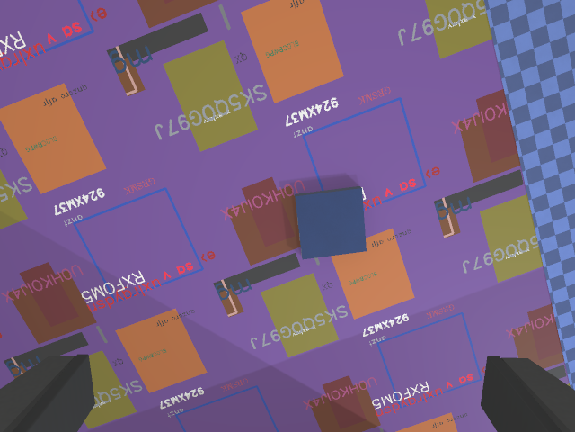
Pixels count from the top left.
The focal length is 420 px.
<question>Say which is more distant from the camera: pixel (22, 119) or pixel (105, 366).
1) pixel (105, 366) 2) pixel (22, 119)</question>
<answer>1</answer>
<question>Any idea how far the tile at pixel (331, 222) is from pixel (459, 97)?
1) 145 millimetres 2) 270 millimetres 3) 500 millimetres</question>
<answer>1</answer>
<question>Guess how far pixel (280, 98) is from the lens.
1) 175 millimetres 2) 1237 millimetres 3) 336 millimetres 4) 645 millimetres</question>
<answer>3</answer>
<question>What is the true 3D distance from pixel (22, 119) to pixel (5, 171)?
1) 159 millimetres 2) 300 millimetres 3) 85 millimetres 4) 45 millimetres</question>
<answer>4</answer>
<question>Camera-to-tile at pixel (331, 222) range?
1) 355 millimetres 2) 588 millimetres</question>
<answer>1</answer>
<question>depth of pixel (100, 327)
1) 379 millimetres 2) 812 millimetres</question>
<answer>1</answer>
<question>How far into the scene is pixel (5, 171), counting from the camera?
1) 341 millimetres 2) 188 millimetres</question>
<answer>1</answer>
